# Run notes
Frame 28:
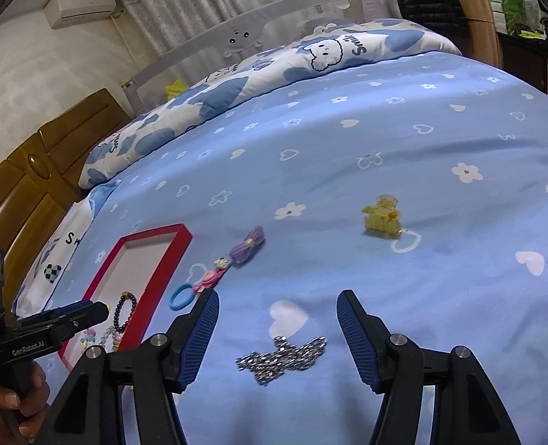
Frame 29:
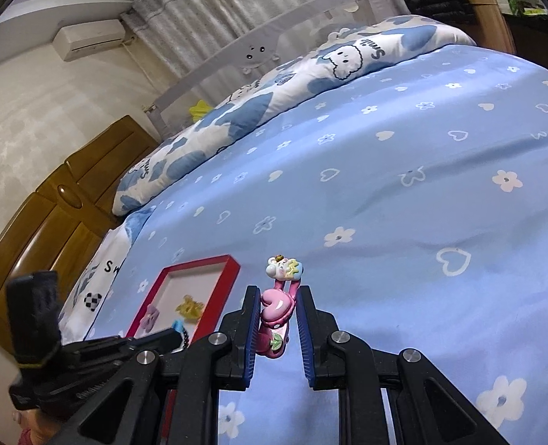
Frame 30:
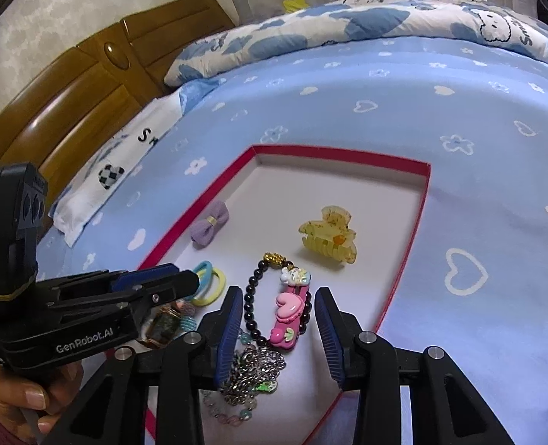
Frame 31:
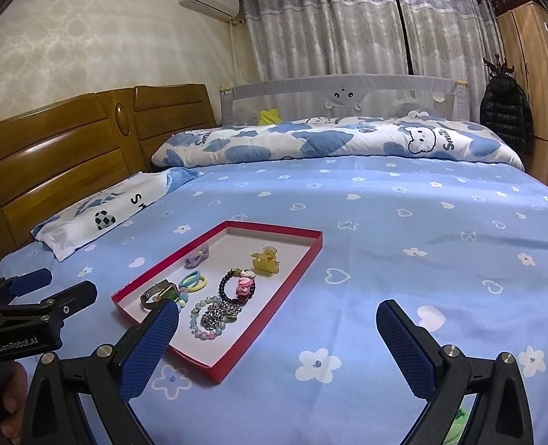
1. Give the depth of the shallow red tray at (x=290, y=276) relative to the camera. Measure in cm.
29.7
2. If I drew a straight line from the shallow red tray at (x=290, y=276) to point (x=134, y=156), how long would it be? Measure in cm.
119.0
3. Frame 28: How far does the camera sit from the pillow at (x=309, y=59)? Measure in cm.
77.1
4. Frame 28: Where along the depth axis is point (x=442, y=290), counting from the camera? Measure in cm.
15.1
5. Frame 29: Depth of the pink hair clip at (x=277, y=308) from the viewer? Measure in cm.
11.2
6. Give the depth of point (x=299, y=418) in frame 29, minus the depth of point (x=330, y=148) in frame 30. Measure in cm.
-7.3
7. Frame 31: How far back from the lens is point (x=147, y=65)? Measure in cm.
114.8
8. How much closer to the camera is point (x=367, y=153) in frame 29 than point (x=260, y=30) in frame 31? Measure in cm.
149.5
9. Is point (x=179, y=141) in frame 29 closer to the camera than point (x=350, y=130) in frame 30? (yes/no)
no
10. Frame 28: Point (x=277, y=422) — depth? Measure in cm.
13.1
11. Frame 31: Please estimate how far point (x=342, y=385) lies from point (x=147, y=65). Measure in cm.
177.3
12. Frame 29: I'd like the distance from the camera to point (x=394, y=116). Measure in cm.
42.2
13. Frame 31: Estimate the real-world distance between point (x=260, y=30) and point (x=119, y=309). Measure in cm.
266.6
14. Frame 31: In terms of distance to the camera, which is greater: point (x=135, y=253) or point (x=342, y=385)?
point (x=135, y=253)
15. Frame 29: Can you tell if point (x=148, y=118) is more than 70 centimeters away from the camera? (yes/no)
yes
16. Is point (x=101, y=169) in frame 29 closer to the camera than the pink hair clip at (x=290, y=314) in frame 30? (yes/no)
no
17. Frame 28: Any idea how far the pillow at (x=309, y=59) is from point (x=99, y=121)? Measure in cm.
139.6
